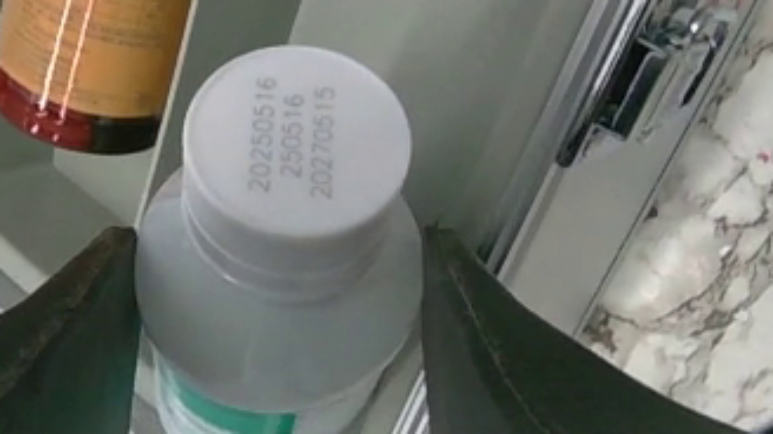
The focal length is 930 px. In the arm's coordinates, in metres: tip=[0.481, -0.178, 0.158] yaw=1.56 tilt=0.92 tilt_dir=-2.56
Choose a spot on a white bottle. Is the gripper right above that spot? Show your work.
White bottle: pixel (279, 258)
Spot straight below the gripper: (284, 251)
Offset right in the picture ~ 0.020 m
Offset up in the picture ~ 0.009 m
Picture right, in the arm's axes = (cos(yaw), sin(yaw)) = (cos(1.56), sin(1.56)) = (0.011, 1.000)
Picture up, in the arm's axes = (-sin(yaw), cos(yaw)) = (-1.000, 0.011)
Move = offset right * picture right + offset up * picture up = 0.020 * (0.011, 1.000) + 0.009 * (-1.000, 0.011) = (-0.009, 0.020) m
Goal = tip + move = (0.481, -0.178) + (-0.009, 0.020) = (0.472, -0.158) m
Length of the move = sqrt((-0.009)**2 + 0.020**2) = 0.022 m
Lined up (within 0.02 m)? 0.022 >= 0.02, so no
